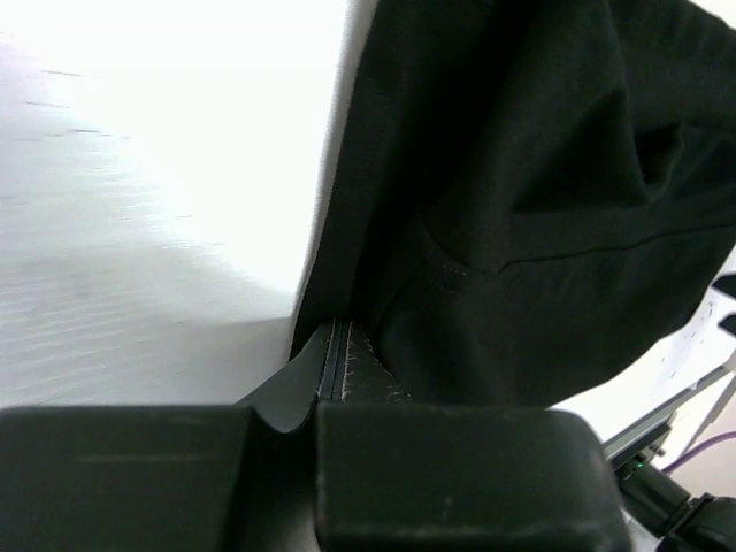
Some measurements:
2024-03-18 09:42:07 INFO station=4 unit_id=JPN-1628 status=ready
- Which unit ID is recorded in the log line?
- The recorded unit ID is JPN-1628.
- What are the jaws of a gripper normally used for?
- They are used to grasp and hold objects.
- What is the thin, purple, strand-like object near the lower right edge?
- A cable
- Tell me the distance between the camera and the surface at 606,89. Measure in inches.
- ~6.3 inches
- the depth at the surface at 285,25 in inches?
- ~4.0 inches
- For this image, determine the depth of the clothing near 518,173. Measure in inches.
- ~6.2 inches
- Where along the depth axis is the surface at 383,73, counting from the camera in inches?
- ~4.6 inches
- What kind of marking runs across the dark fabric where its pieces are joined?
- A stitched seam
